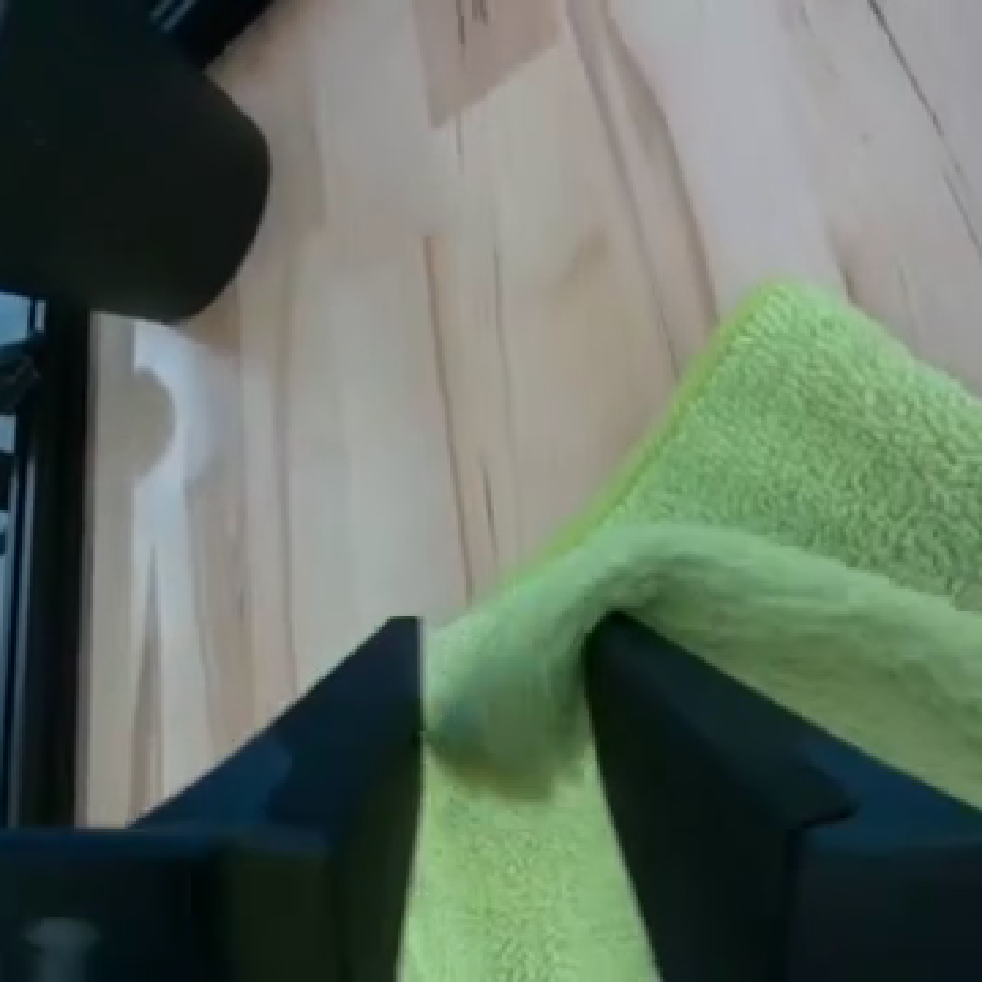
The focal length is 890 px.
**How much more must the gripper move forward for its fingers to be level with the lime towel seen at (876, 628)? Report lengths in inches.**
Looks like 0.5 inches.

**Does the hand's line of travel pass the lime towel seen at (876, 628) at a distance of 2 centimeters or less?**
No

